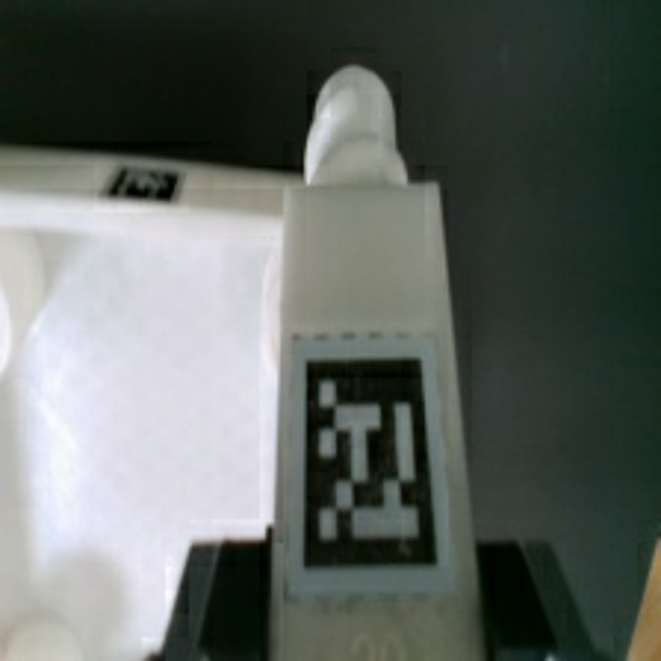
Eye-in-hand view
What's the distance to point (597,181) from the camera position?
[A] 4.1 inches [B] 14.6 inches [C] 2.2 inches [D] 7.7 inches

[D] 7.7 inches

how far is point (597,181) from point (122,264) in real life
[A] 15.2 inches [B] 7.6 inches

[B] 7.6 inches

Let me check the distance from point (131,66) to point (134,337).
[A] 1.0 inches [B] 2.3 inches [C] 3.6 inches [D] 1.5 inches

[B] 2.3 inches

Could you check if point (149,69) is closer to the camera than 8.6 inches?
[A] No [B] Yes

[B] Yes

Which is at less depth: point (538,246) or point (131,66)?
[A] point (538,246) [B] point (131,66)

[B] point (131,66)

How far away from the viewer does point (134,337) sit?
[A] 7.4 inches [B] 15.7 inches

[A] 7.4 inches

